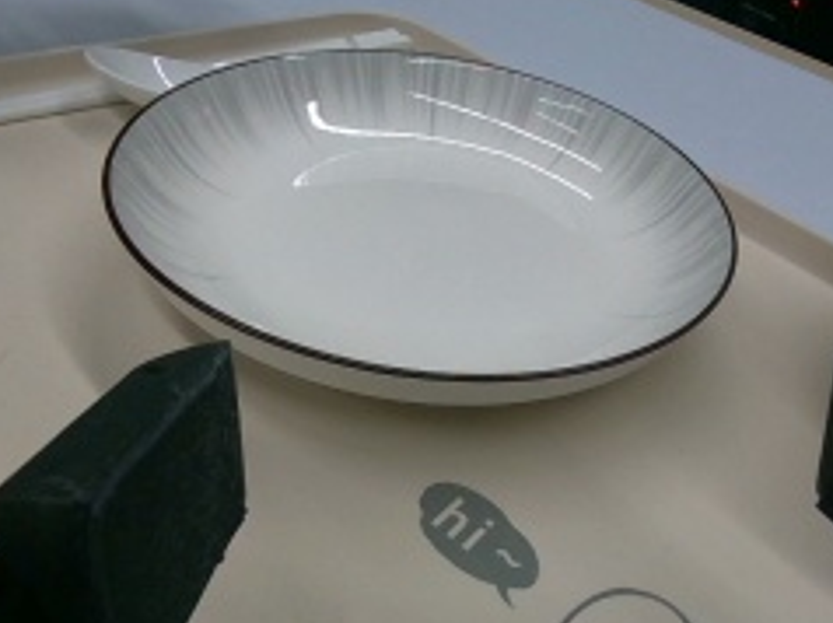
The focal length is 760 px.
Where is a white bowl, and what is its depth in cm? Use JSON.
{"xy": [439, 239], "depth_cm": 26.1}
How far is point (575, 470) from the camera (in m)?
0.190
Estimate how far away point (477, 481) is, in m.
0.183
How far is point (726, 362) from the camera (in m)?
0.230
